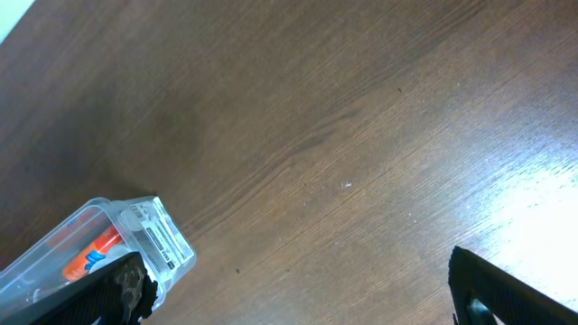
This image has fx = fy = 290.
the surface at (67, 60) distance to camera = 42 centimetres.
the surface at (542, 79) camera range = 30 centimetres.
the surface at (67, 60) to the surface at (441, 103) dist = 50 centimetres.
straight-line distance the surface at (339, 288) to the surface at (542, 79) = 32 centimetres.
